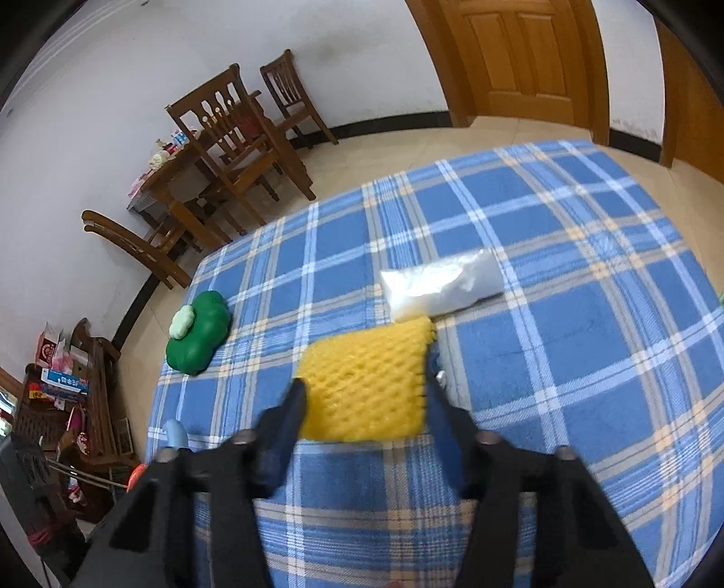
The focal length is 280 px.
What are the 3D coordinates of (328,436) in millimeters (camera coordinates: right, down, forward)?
(-16, 57, 121)

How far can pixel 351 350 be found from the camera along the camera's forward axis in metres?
0.136

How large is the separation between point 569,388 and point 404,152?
5.404ft

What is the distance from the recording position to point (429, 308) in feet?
0.510

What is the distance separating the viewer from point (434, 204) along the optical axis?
22.6 centimetres

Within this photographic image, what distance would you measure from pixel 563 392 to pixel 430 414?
7.9cm

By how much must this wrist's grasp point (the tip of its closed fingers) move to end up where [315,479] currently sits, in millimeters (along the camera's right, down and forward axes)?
(-29, 62, 14)

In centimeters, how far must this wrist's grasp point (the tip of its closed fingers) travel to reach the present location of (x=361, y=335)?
3.0

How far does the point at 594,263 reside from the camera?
0.443ft

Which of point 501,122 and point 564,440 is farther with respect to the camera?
point 501,122

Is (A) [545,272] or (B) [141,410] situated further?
(B) [141,410]

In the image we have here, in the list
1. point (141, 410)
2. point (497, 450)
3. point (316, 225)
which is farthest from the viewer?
point (141, 410)

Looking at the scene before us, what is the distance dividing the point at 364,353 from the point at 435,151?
154.8cm

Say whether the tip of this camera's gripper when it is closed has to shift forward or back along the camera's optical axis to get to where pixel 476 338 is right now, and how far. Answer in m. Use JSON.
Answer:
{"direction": "forward", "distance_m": 0.021}

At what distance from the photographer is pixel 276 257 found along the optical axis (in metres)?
0.280

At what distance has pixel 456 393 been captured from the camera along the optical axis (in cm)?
13.9

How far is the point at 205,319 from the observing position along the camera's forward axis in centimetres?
23.7

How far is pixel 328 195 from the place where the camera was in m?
1.452

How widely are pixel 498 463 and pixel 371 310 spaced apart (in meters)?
0.140

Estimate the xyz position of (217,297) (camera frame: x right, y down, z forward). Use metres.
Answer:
(-0.151, -0.018, 0.260)

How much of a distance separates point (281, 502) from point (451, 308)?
16.2 cm

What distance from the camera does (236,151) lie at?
1045 mm

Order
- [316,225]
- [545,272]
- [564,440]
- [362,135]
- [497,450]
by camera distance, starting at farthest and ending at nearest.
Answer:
1. [362,135]
2. [316,225]
3. [545,272]
4. [564,440]
5. [497,450]

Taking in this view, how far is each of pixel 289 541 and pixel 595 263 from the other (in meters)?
0.266

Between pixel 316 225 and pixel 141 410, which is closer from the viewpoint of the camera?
pixel 316 225

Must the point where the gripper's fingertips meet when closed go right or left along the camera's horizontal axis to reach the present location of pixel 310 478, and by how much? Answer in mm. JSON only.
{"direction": "left", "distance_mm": 33}

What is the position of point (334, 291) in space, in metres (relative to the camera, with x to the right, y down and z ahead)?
(-0.022, -0.018, 0.217)
